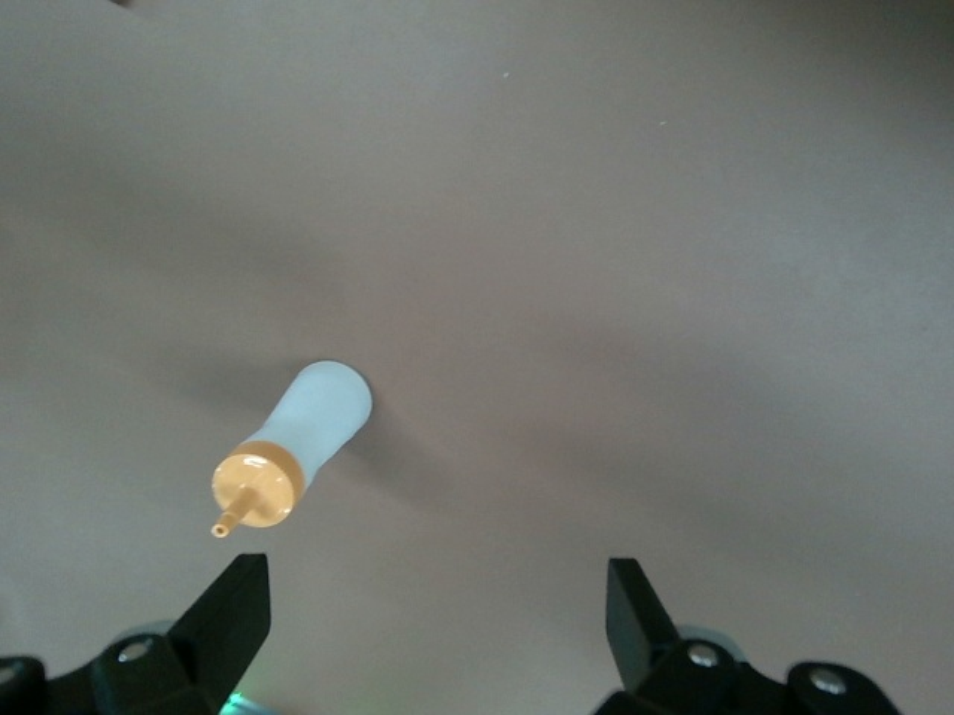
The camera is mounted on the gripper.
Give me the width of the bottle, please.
I'd estimate 5 cm.

